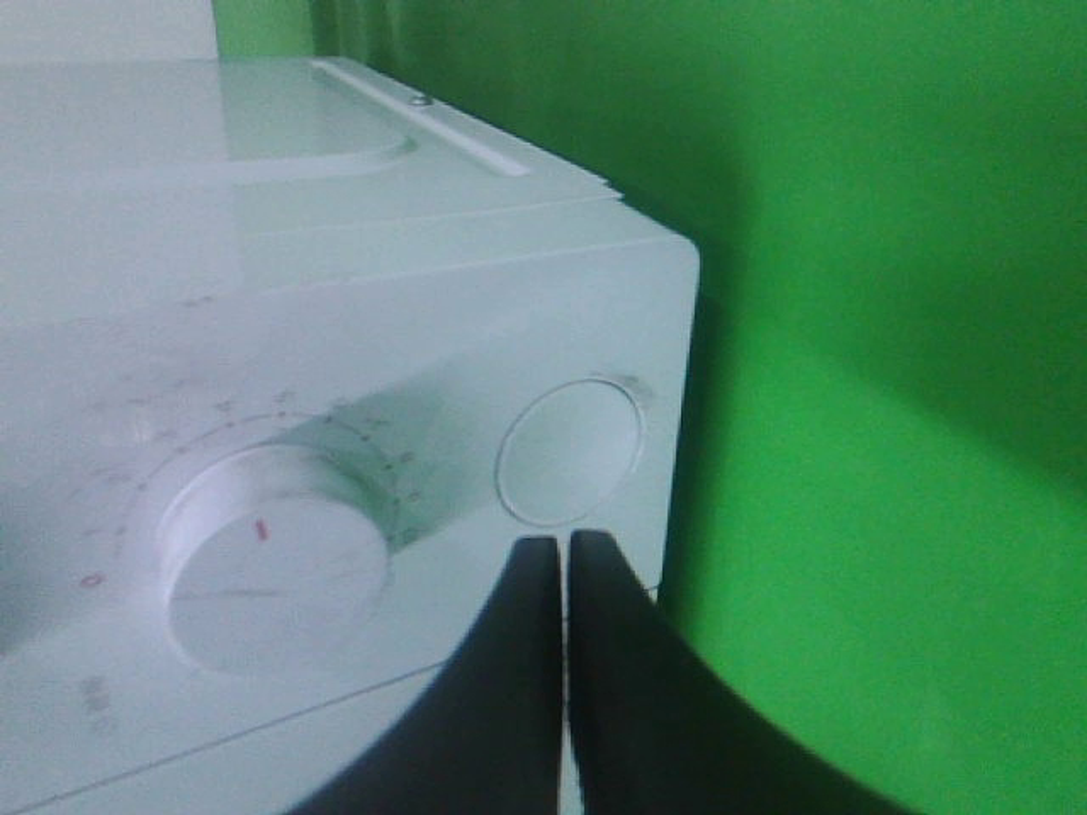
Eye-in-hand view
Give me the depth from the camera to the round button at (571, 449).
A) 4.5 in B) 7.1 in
B)
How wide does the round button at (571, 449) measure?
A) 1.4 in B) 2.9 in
A)
